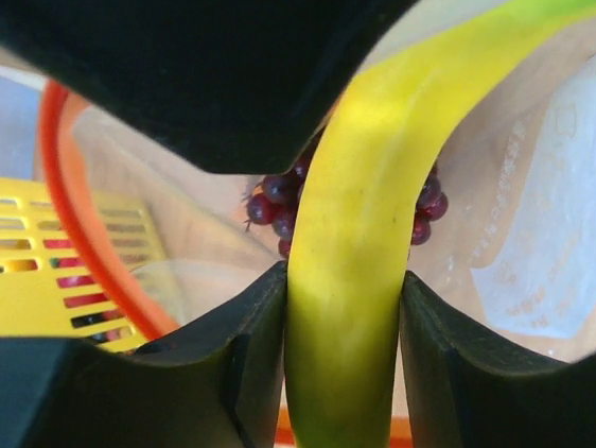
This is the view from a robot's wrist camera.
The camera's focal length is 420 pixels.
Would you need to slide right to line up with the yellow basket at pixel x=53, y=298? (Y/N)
N
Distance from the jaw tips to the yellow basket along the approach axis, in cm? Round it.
approx. 5 centimeters
